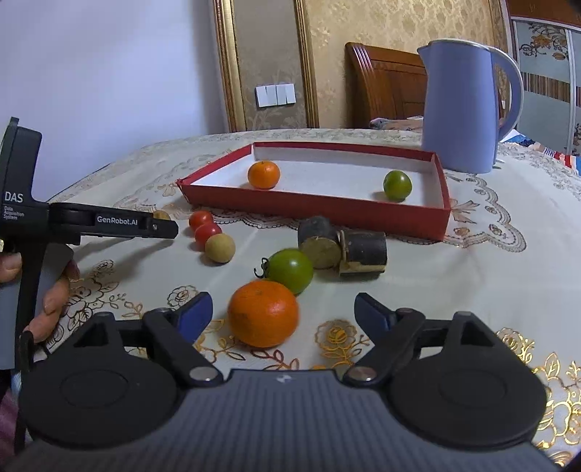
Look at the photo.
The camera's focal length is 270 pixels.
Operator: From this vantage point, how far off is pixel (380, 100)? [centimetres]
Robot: 115.3 centimetres or so.
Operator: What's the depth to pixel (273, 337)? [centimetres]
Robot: Pixel (273, 337) sits about 14.3 centimetres away.
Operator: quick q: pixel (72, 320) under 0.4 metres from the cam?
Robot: yes
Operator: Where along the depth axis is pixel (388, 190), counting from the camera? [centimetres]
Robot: 28.9 centimetres, roughly.
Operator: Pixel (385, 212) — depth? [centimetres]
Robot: The depth is 23.1 centimetres.
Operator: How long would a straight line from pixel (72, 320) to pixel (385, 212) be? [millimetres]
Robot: Approximately 293 millimetres.
